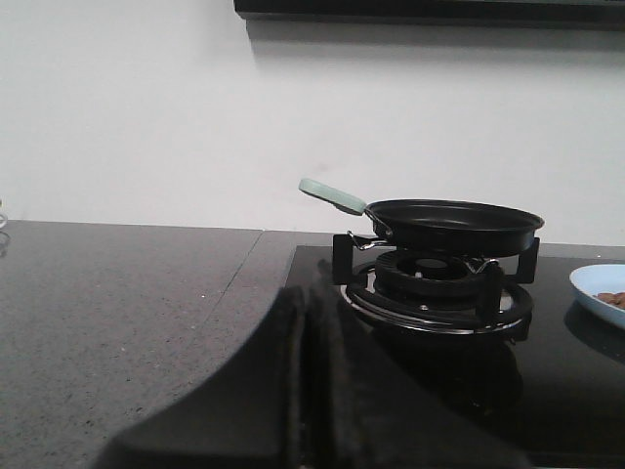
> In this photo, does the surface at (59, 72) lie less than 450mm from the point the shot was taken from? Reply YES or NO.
NO
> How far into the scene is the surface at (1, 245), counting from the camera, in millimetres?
roughly 634mm
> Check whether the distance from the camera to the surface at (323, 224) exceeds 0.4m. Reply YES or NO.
YES
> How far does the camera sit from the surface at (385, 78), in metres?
roughly 0.703m
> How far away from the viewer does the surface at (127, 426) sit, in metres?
roughly 0.278m
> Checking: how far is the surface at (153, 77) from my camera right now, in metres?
roughly 0.711m
